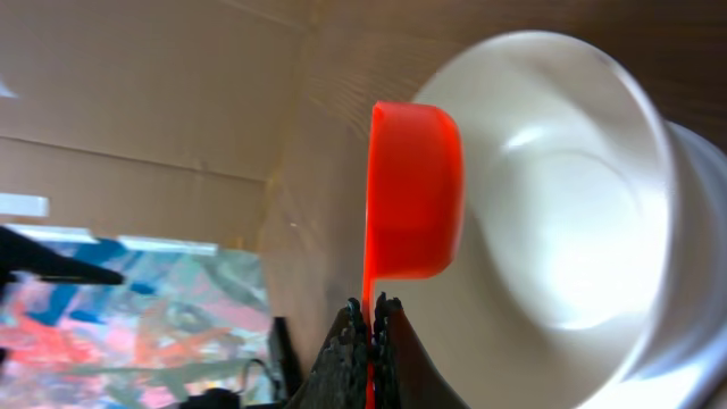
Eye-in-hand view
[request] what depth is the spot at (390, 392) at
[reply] About 6.0cm from the camera.
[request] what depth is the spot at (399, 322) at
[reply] About 7.8cm from the camera.
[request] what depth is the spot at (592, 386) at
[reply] About 11.9cm from the camera.
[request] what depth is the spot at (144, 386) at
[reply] About 111.5cm from the camera.
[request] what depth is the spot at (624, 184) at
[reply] About 16.1cm from the camera.
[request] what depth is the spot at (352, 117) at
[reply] About 55.8cm from the camera.
